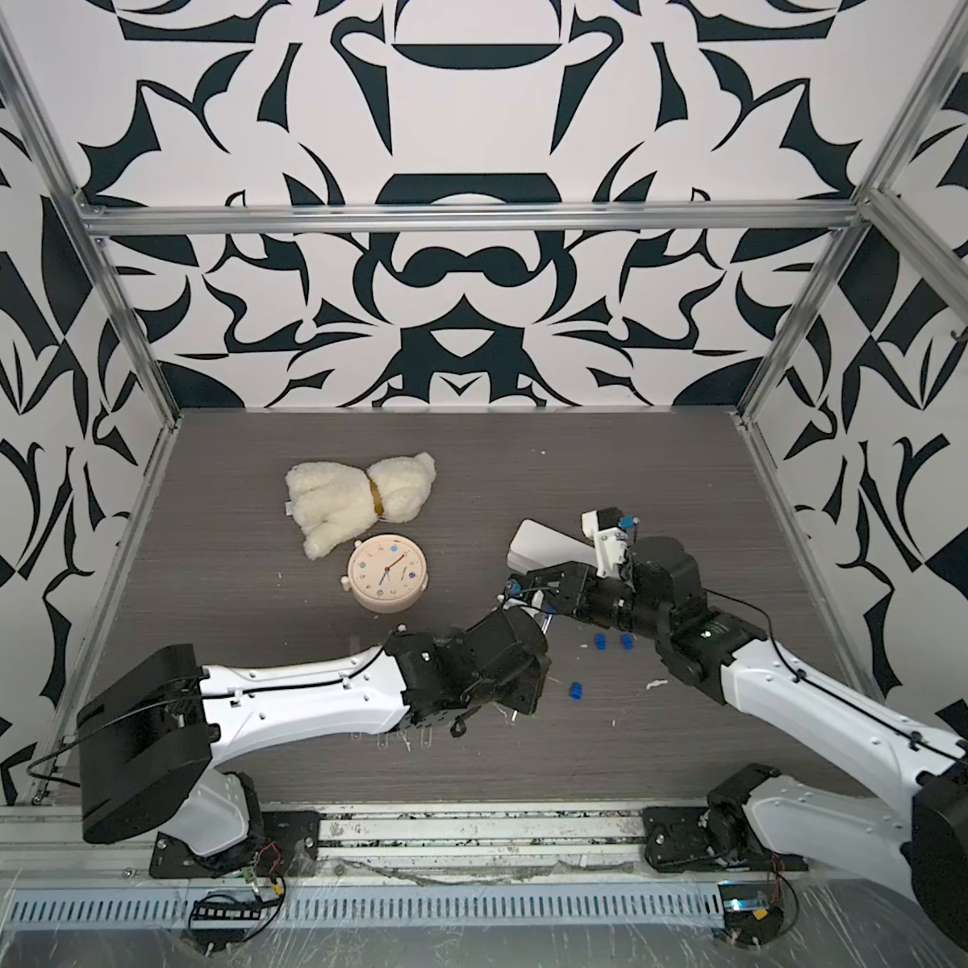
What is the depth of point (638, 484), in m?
1.120
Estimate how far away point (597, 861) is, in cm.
74.5
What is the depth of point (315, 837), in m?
0.754
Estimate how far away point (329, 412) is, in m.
1.242
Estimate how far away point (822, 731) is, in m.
0.510
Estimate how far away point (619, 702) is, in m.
0.871
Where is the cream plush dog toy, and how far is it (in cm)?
(330, 502), 96.4 cm
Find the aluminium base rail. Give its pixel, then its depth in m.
(568, 849), 0.756 m
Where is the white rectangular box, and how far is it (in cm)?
(533, 546), 98.8 cm
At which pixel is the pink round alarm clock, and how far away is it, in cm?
(387, 572), 96.9 cm
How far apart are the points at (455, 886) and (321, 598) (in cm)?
43.6
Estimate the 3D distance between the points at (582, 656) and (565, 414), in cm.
52.4
